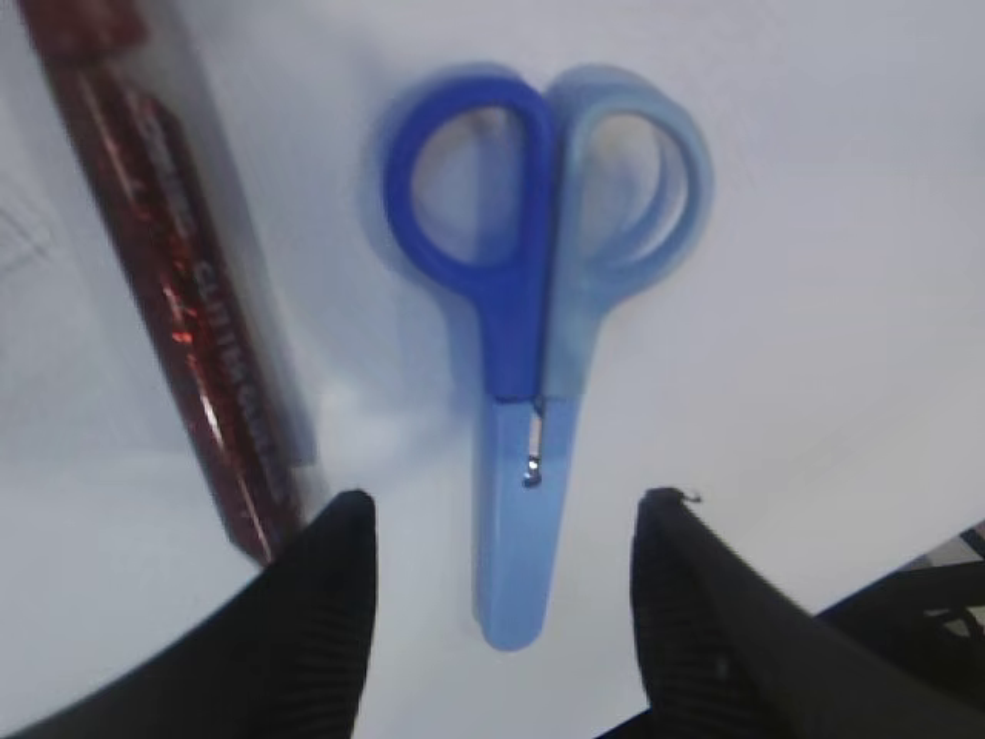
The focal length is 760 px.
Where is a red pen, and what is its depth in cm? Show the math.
Position in the image: (131, 150)
Opposite edges: (131, 286), (218, 252)
Size in the image = sqrt((218 - 131)^2 + (286 - 252)^2) = 93 px
True size: about 1.3 cm
Depth = focal length * true size / size in the image = 760 * 1.3 / 93 = 10.6 cm
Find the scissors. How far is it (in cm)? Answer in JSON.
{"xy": [542, 300], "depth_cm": 13.3}
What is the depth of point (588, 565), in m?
0.17
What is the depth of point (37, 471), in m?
0.14
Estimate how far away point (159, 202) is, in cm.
10.9
